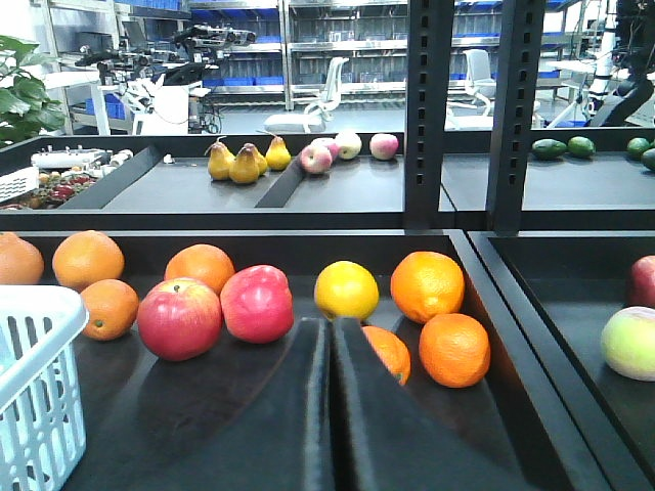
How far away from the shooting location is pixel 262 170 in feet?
4.305

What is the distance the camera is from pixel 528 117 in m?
0.713

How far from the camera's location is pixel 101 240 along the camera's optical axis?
74.5cm

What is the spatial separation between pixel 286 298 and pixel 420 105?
342 mm

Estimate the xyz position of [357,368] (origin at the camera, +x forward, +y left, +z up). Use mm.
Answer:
(92, -5, -25)

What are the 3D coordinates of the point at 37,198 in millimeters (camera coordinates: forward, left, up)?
(1130, 641, 70)

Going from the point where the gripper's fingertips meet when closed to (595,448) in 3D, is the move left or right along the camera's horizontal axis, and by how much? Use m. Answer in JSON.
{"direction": "right", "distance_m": 0.197}

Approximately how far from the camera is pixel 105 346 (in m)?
0.631

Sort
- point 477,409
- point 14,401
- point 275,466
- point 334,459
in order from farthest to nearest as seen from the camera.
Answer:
point 477,409 → point 14,401 → point 334,459 → point 275,466

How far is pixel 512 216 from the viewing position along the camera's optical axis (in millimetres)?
766

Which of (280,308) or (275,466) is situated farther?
(280,308)

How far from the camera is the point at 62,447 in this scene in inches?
16.40

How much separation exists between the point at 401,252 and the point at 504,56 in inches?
12.28

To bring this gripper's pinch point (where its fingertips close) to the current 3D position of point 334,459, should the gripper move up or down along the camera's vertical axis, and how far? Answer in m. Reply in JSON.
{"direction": "down", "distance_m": 0.018}

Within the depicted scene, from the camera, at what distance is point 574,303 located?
70.2cm

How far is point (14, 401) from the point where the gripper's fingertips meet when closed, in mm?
322

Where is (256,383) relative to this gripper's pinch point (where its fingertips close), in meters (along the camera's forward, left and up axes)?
(0.436, 0.078, -0.137)

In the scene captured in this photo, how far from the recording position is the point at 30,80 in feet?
7.297

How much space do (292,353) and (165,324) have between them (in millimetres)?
498

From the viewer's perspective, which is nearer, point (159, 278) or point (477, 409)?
point (477, 409)

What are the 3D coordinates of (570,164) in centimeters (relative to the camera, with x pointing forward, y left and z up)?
(136.7, -64.7, 17.7)

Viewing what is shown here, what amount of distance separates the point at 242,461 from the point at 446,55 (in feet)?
2.409

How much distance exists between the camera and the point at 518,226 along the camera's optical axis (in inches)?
30.32

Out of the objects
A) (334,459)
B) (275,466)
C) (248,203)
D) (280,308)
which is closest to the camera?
(275,466)

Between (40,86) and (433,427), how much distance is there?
261.8cm

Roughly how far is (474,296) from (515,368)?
0.147 m

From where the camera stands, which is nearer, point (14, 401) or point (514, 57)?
point (14, 401)
